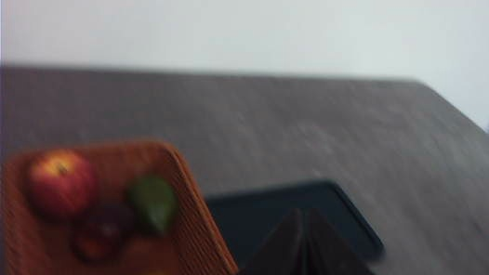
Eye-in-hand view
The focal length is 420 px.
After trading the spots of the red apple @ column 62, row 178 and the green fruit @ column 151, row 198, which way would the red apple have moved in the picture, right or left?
Right.
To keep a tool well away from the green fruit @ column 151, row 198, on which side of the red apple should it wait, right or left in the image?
Left.
